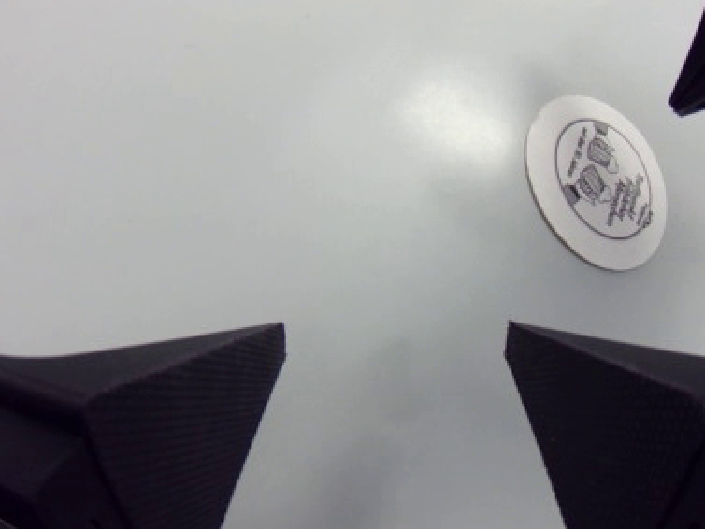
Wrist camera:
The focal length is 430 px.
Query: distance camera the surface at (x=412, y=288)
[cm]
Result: around 17.2 centimeters
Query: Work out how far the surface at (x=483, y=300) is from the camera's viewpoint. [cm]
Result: around 17.5 centimeters
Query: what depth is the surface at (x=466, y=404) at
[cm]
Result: around 16.6 centimeters
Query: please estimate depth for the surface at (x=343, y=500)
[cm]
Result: around 15.2 centimeters
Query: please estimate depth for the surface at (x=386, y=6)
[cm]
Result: around 20.0 centimeters
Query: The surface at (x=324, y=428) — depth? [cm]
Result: around 15.7 centimeters
